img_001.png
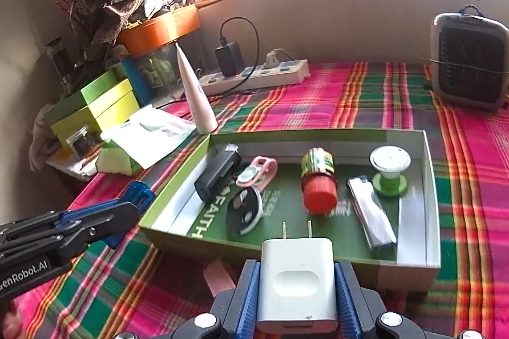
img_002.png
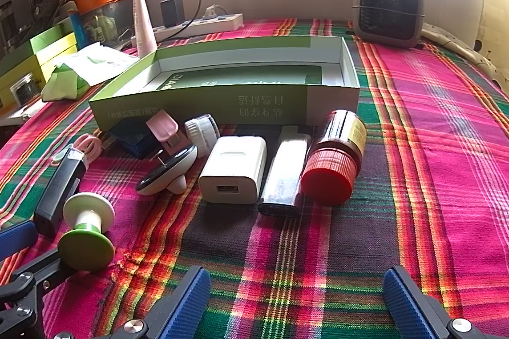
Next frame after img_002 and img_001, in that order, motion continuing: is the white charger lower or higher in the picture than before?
lower
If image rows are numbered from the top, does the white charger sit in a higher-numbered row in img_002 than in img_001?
no
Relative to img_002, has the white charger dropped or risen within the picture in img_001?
dropped
